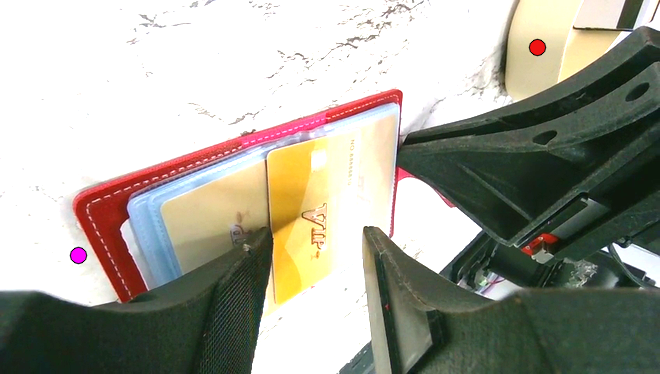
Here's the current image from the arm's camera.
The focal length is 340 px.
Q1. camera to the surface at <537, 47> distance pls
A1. Around 9.4 inches.

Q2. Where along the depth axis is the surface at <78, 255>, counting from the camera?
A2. Around 4.3 inches.

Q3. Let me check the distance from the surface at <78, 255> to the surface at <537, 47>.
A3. Around 11.5 inches.

